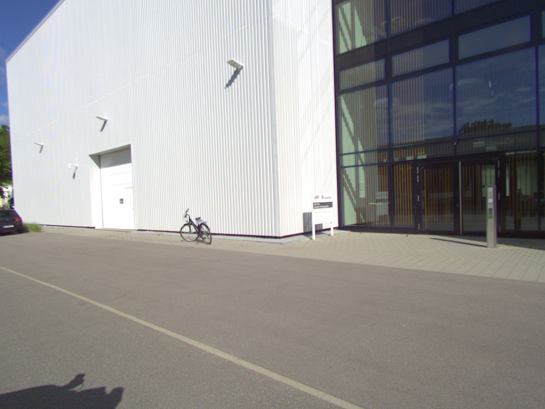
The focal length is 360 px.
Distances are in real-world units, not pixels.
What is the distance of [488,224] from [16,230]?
22890 mm

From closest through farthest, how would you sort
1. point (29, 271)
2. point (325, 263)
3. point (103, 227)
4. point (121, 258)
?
point (325, 263), point (29, 271), point (121, 258), point (103, 227)

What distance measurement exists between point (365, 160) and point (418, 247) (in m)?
7.72

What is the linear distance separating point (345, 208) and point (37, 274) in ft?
36.8

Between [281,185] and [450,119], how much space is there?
5.86 meters

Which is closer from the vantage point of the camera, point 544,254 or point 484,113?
point 544,254

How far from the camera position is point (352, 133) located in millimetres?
15899

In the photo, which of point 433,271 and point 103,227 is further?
point 103,227

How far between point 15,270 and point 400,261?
31.0 feet

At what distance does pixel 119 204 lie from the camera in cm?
1974

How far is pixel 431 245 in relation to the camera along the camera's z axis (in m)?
10.1

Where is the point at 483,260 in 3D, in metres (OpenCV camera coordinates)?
(4.26, 1.10, 7.63)

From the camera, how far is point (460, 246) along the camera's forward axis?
9.71 metres

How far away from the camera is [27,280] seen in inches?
297

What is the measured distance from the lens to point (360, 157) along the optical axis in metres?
16.5

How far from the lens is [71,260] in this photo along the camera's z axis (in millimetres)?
10151

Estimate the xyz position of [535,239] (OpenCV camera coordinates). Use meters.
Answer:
(7.31, 0.95, 10.60)

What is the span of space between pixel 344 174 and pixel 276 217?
15.5 ft

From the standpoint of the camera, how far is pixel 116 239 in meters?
15.0

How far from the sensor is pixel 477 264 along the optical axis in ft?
24.0

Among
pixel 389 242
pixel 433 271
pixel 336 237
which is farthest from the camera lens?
pixel 336 237

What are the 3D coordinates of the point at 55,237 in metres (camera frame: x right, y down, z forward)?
(-11.23, 1.65, 17.77)

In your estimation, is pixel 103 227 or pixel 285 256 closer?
pixel 285 256
